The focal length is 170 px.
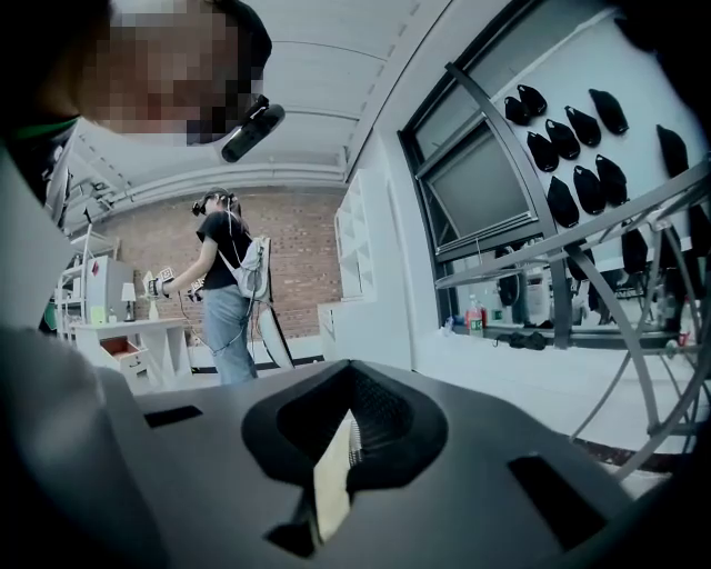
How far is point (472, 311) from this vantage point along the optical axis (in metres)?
0.999

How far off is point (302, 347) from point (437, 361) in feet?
5.375

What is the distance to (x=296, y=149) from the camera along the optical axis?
1957mm

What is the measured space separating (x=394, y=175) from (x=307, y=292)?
5.668 ft

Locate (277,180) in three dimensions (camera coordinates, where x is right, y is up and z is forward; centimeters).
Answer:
(-107.2, 140.5, 206.8)

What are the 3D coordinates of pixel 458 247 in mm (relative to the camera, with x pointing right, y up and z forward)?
(824, 249, 1168)

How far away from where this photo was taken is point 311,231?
229.0 centimetres

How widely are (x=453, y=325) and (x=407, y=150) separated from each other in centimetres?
184.4

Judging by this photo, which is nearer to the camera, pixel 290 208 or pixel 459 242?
pixel 459 242

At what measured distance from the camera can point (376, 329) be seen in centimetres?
120.2

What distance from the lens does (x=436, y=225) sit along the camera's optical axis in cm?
141.8

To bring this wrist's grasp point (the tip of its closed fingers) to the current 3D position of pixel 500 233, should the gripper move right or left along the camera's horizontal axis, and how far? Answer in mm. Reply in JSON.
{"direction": "right", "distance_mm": 938}

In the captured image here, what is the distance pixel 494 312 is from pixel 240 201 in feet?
10.488

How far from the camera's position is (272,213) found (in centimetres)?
214.5

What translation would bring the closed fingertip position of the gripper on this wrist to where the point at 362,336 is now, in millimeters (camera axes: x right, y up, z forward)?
(80, -357, 1058)

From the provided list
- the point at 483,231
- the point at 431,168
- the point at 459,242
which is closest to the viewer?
the point at 483,231

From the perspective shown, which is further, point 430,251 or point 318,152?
point 318,152

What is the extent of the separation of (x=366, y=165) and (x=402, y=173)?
68.6 cm

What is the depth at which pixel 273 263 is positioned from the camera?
2.092 meters

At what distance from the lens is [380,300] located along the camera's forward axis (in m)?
1.241

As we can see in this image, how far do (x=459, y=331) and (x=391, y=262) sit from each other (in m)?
0.812

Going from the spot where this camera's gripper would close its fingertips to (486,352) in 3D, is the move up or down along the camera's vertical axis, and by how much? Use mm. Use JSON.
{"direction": "down", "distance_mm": 402}

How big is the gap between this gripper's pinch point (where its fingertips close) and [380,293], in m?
1.163

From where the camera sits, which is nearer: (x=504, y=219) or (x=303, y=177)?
(x=504, y=219)

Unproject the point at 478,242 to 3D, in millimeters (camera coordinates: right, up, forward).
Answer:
(878, 254, 997)

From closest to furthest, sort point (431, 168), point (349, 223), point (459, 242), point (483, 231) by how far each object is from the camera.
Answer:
1. point (483, 231)
2. point (459, 242)
3. point (431, 168)
4. point (349, 223)

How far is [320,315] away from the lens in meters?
1.884
